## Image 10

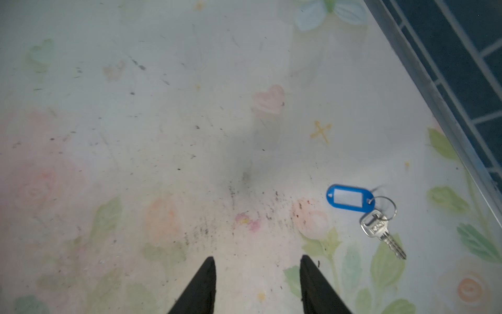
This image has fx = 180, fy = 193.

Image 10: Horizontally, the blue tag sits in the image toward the right.
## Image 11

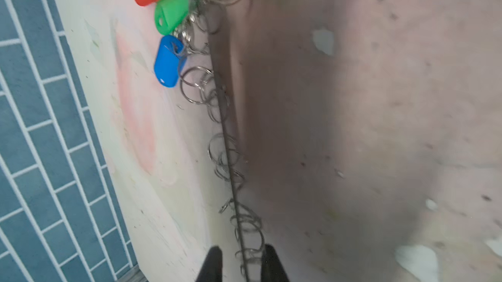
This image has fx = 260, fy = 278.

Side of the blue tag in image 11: left.
